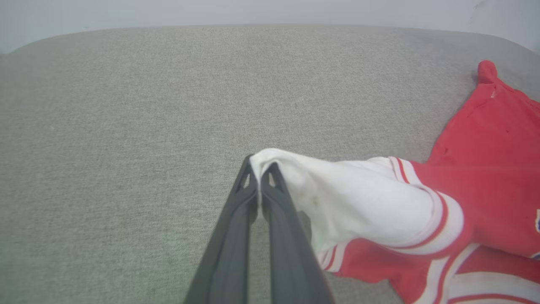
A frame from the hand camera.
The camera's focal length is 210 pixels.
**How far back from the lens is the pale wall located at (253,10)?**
Close to 20.7 inches.

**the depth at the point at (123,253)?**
Somewhere near 5.4 inches.

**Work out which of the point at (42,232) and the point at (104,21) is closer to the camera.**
Going with the point at (42,232).

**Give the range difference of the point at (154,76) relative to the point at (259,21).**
Approximately -11.9 inches.

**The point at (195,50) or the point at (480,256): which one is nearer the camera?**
The point at (480,256), it seems.

